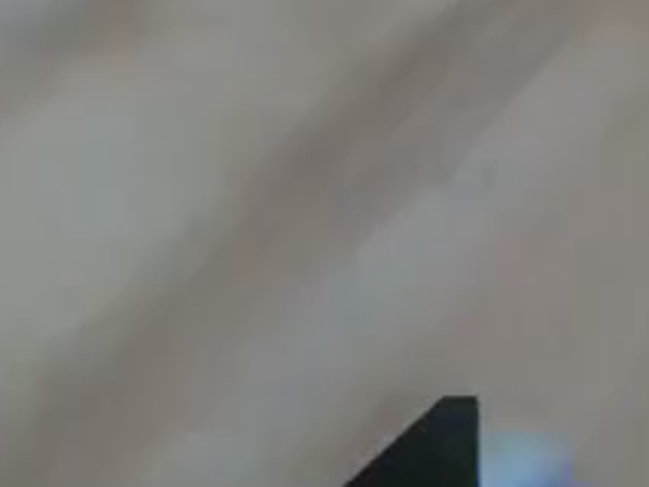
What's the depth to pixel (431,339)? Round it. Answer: The camera is 20 cm from pixel (431,339).
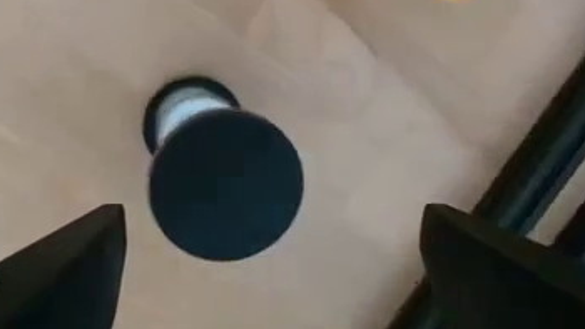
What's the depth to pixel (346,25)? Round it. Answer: The camera is 26 cm from pixel (346,25).
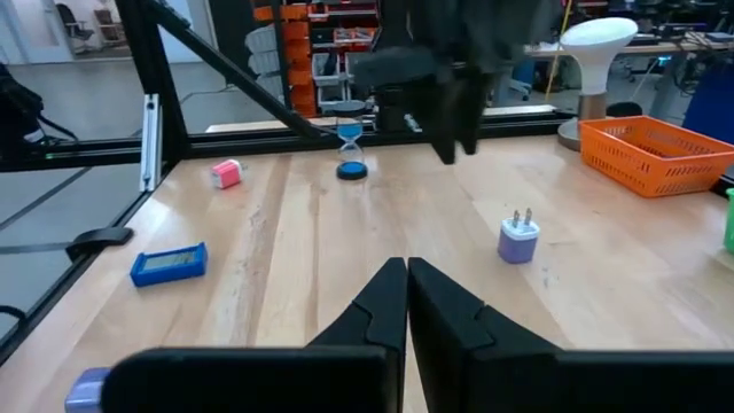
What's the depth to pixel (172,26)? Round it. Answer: The camera is 52 cm from pixel (172,26).
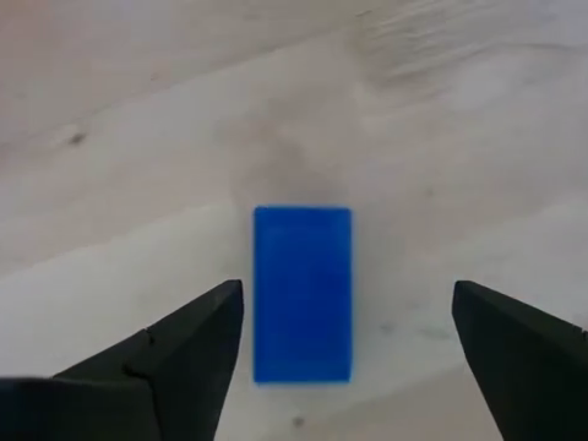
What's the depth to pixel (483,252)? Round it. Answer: The camera is 15 cm from pixel (483,252).
